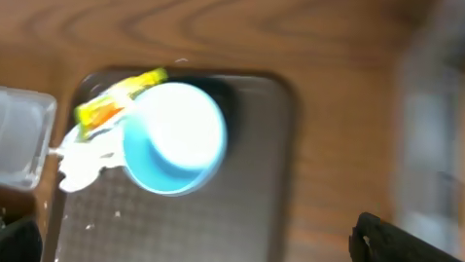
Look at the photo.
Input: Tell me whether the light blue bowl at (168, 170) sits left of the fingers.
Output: Yes.
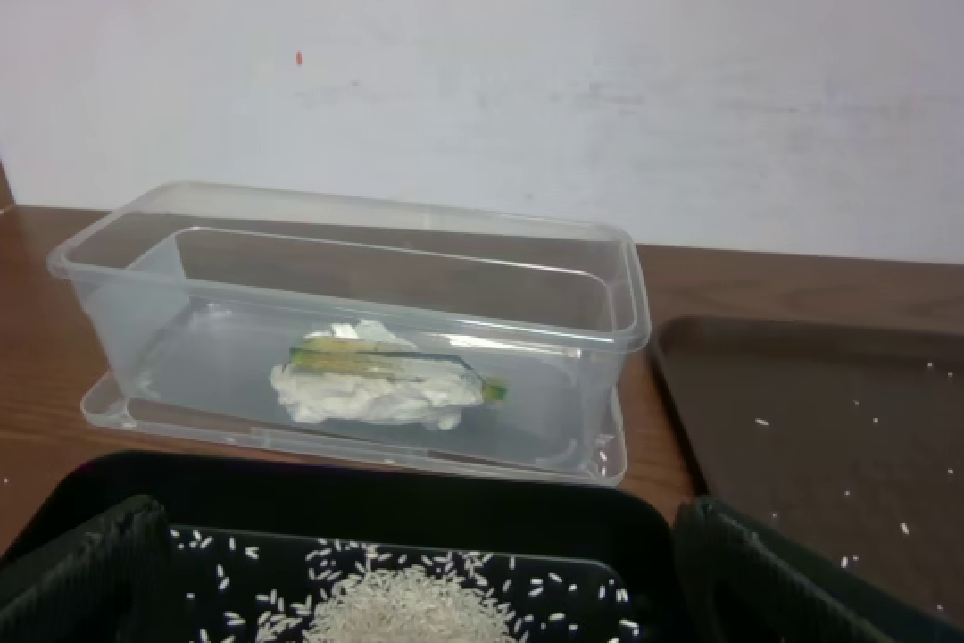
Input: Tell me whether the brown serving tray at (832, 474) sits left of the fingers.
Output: No.
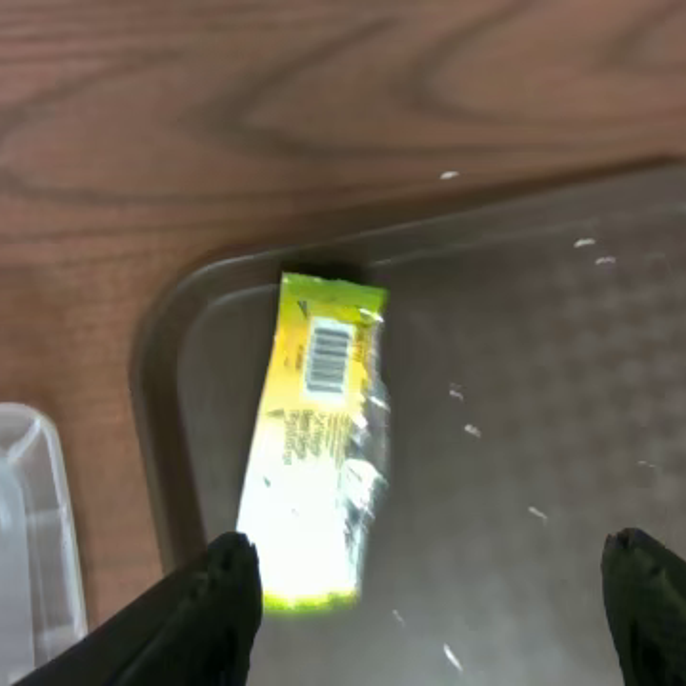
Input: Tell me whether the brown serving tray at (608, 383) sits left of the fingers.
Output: No.
